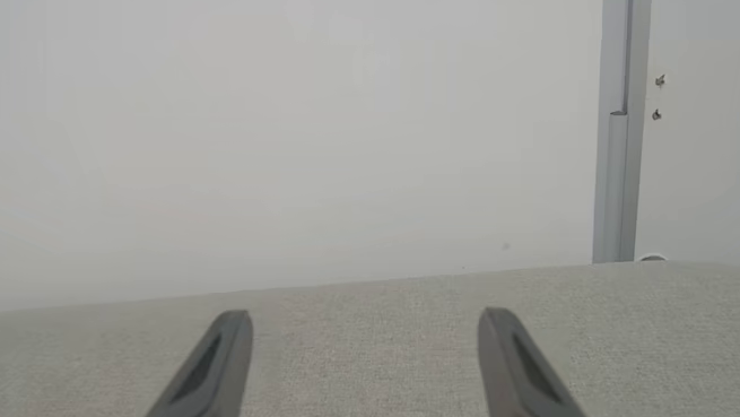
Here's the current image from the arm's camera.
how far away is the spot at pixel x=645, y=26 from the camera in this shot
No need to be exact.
64 cm

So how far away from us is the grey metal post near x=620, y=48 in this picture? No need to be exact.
65 cm

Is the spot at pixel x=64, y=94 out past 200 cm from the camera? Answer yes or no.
no

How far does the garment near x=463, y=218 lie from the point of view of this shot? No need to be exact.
not in this picture

